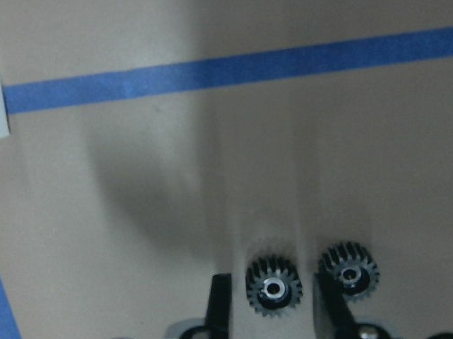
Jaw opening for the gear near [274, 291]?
2.1 centimetres
